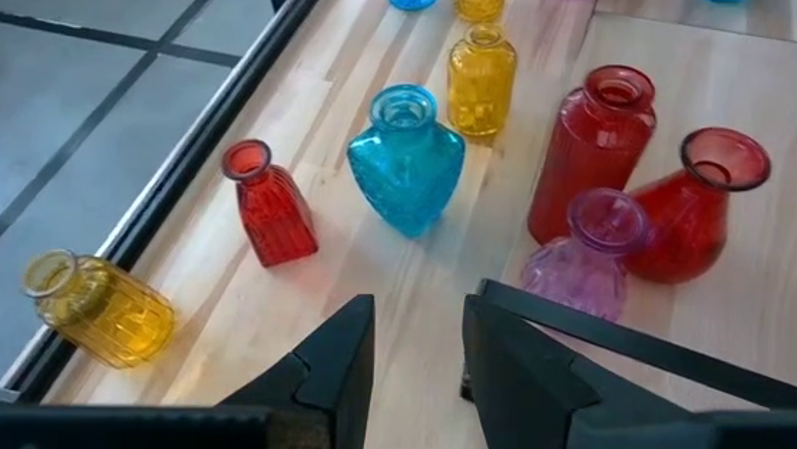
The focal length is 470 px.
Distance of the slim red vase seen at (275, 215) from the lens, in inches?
14.2 inches.

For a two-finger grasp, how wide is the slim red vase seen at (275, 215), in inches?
I'd say 1.8 inches.

